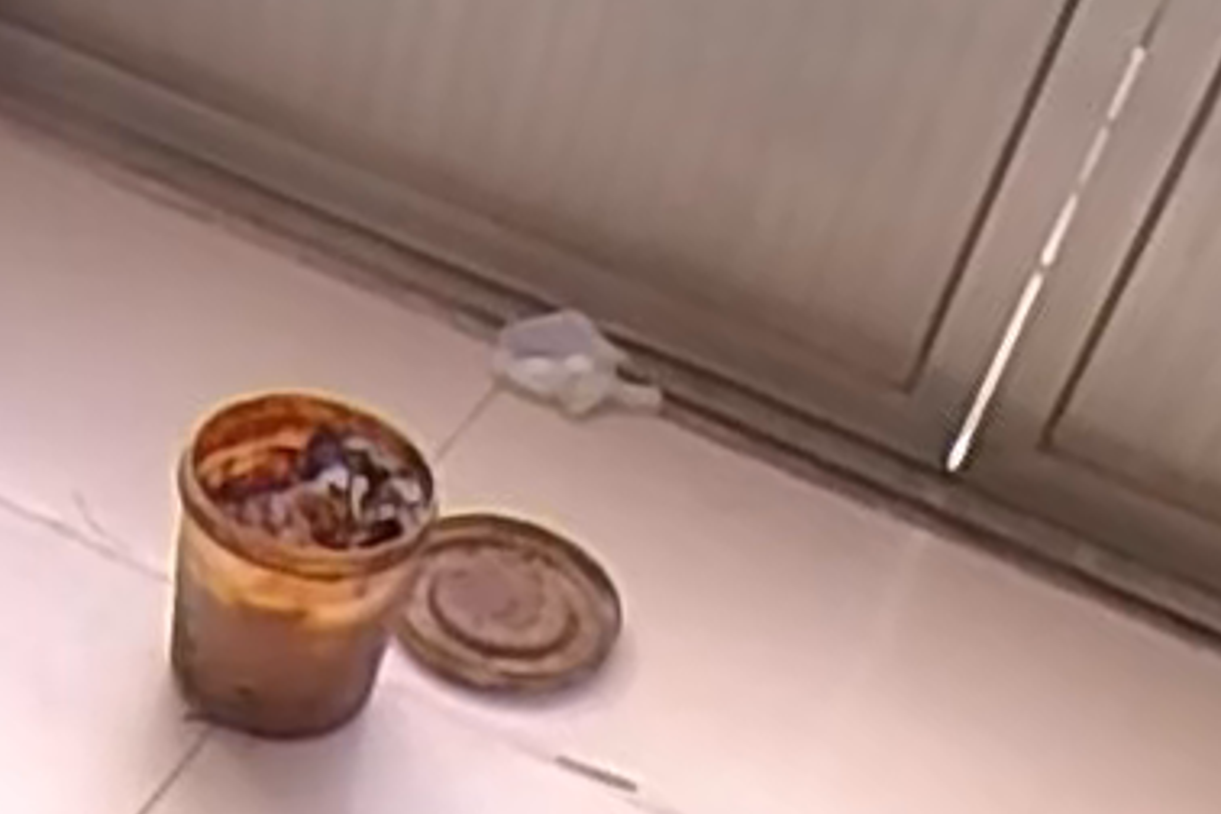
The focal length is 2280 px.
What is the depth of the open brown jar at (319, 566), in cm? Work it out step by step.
Endpoints: (302, 391), (302, 741)
Real size ~ 17.7 cm
Size in pixels = 741 - 391 = 350 px
Depth = focal length * real size / size in pixels = 2280 * 17.7 / 350 = 115.3 cm
